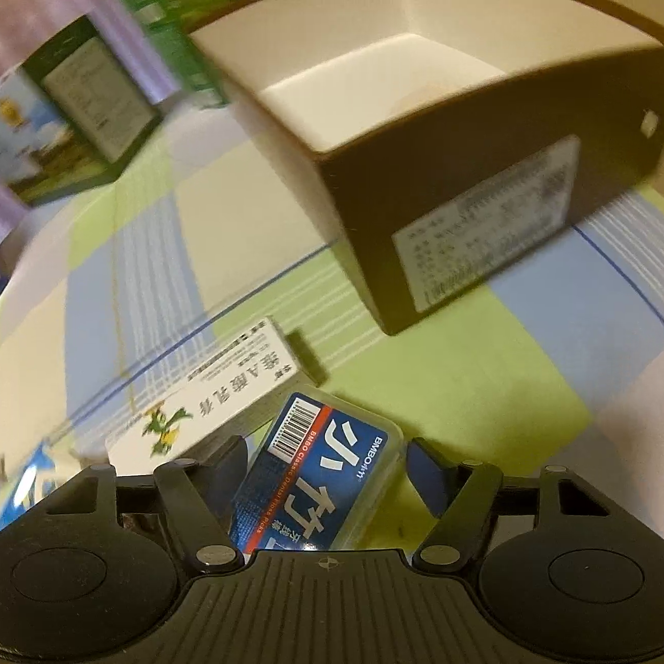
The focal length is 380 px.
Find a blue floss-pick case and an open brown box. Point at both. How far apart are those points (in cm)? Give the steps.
Blue floss-pick case: at (329, 475), depth ≈ 14.8 cm
Open brown box: at (482, 205), depth ≈ 14.1 cm
Difference in the image plane ≈ 12.7 cm
Depth difference = 14.8 - 14.1 = 0.7 cm
Straight-line distance = √(difference in the image plane² + depth difference²) = √(12.7² + 0.7²) = 12.7 cm
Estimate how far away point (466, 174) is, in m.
0.123
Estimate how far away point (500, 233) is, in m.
0.165
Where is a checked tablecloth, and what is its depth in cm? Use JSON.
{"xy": [456, 388], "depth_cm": 18.5}
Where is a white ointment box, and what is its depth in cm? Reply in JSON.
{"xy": [221, 404], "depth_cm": 19.1}
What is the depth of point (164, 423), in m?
0.197
